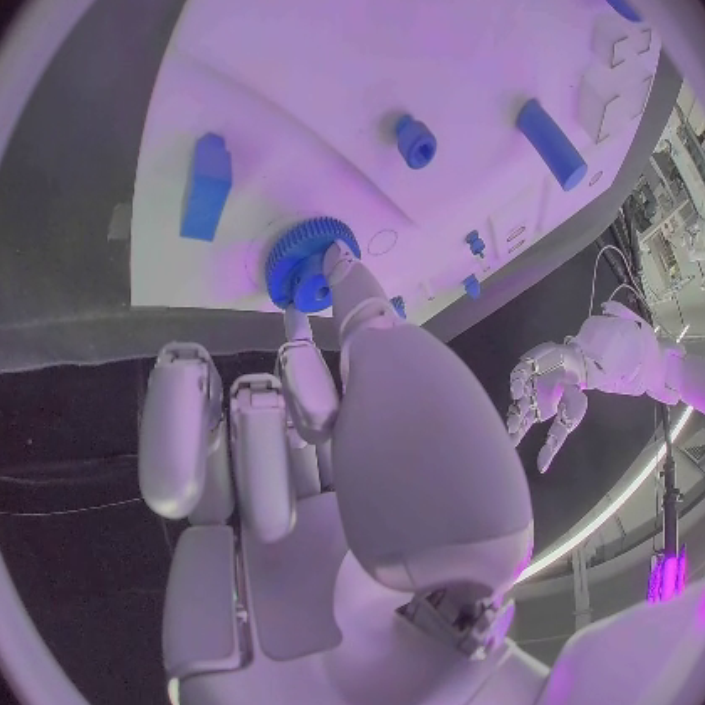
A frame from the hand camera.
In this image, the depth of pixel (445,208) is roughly 13 cm.
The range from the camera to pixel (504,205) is 15 cm.
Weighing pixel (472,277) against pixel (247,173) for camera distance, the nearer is pixel (247,173).
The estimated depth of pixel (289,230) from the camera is 11 cm.
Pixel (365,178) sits 10 cm from the camera.
